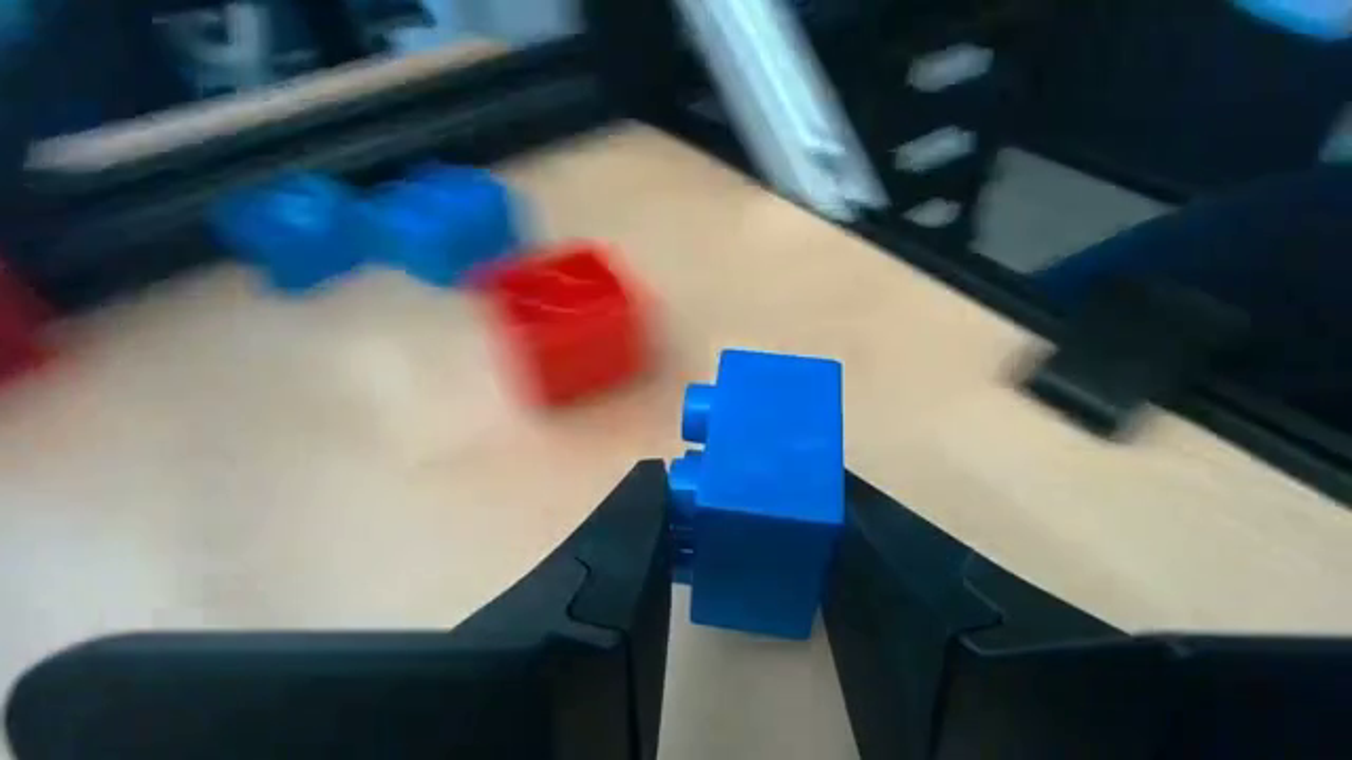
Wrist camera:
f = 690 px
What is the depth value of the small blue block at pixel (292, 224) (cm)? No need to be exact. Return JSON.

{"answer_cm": 20}

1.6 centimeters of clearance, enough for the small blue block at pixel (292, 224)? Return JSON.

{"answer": false}

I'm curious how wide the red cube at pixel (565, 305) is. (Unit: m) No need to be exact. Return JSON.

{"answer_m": 0.03}

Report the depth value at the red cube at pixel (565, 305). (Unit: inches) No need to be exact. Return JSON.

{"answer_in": 6}

